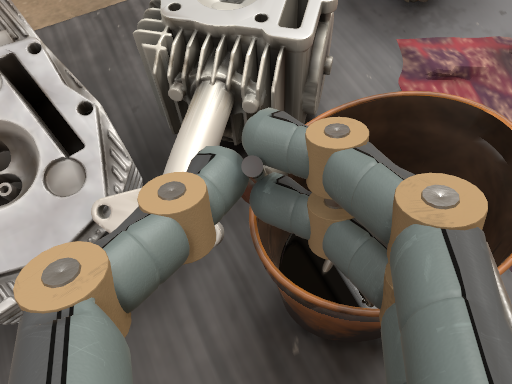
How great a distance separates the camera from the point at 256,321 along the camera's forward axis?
0.254 meters

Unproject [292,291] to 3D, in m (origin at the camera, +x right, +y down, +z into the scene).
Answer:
(0.013, 0.037, 0.165)

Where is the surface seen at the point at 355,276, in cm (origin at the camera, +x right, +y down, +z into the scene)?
(2.1, 1.8, 9.6)

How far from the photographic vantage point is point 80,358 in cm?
6.7

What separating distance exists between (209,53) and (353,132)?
0.602 ft

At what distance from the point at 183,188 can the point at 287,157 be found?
0.95 inches

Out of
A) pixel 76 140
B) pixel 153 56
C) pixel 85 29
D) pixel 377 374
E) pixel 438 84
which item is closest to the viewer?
pixel 377 374

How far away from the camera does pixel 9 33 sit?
0.831 feet

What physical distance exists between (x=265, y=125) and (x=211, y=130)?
0.139 m

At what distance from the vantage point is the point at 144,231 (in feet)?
0.294

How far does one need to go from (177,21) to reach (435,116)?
0.150m

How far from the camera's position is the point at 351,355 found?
0.795ft

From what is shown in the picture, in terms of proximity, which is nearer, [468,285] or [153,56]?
[468,285]

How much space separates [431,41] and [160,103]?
22.1 centimetres

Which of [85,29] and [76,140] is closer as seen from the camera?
[76,140]

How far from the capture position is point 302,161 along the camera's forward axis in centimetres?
9.8

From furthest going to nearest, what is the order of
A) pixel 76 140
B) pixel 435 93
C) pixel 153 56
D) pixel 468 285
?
pixel 76 140, pixel 153 56, pixel 435 93, pixel 468 285

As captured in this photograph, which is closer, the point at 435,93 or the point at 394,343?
the point at 394,343

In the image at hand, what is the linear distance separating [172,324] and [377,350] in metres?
0.115

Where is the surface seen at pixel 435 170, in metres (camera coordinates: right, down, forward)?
(0.097, -0.012, 0.242)

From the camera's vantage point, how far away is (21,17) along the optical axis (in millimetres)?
258

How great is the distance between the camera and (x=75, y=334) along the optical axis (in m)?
0.070

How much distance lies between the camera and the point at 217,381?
23.9 cm
